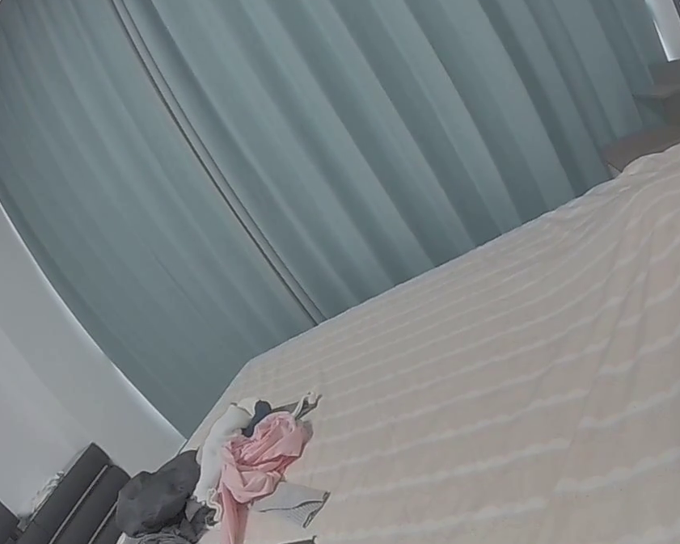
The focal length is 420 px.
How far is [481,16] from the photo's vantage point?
125.2cm

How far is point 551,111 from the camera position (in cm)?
133.0

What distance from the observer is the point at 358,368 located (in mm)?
1040

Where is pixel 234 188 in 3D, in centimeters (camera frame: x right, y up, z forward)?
(-45.3, 35.0, 186.7)

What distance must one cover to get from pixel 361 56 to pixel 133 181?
4.043 feet

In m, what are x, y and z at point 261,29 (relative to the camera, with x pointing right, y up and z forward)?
(-0.340, 0.893, 1.548)

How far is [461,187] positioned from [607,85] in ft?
2.168

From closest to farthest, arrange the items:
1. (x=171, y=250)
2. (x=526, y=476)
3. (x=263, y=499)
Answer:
1. (x=526, y=476)
2. (x=263, y=499)
3. (x=171, y=250)

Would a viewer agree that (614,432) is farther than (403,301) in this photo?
No

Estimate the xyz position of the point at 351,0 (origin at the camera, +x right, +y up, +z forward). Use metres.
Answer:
(-0.022, 0.936, 1.387)

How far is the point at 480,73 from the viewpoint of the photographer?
132.6cm

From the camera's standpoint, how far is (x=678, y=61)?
0.909 meters

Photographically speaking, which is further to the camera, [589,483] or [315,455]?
[315,455]

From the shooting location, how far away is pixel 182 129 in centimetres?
184.2

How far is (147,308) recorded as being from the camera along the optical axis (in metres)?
2.360

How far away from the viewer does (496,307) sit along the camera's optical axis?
32.97 inches

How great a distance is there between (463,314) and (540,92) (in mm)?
931

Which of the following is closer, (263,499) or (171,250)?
(263,499)

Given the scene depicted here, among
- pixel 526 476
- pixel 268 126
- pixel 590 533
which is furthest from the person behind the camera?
pixel 268 126

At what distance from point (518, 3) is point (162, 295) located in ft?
6.799

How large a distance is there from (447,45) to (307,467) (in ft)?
4.341

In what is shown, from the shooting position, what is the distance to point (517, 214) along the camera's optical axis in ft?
4.784

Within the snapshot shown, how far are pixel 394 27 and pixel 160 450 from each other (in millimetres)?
2764
